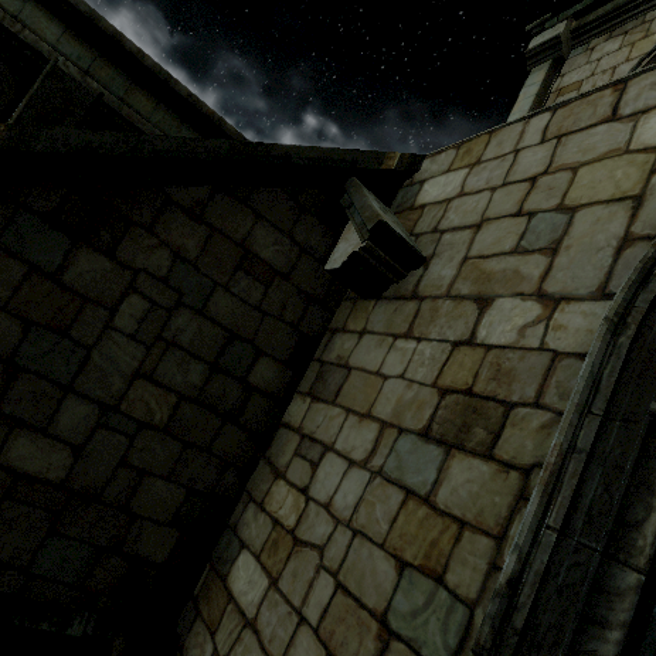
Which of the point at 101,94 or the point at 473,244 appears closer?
the point at 473,244

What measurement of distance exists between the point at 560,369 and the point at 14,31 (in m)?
6.49

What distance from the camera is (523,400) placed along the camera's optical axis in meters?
2.69

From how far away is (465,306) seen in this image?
3413 millimetres

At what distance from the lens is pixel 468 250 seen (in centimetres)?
372

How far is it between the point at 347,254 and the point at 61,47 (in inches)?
177

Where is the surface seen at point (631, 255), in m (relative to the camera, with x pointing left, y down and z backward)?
(-1.65, -0.39, -2.69)

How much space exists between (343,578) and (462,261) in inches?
97.2

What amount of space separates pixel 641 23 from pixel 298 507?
27.5ft

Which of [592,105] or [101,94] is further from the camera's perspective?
[101,94]

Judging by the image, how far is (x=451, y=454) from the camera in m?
2.84

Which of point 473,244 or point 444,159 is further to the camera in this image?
point 444,159

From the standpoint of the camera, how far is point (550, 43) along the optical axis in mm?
8110

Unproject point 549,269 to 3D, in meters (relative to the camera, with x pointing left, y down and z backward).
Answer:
(-1.39, -0.36, -3.05)

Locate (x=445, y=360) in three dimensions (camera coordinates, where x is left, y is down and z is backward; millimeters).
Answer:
(-811, 233, -3278)

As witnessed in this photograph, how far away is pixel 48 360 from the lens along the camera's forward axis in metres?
3.31

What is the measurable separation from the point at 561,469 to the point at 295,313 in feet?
8.99

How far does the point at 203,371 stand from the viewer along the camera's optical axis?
157 inches

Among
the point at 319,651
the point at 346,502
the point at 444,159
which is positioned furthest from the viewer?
the point at 444,159

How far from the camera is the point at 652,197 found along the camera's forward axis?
110 inches

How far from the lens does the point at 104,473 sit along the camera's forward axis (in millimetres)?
3567

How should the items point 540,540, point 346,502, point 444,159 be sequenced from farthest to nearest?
point 444,159, point 346,502, point 540,540

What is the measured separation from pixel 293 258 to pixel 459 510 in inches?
107
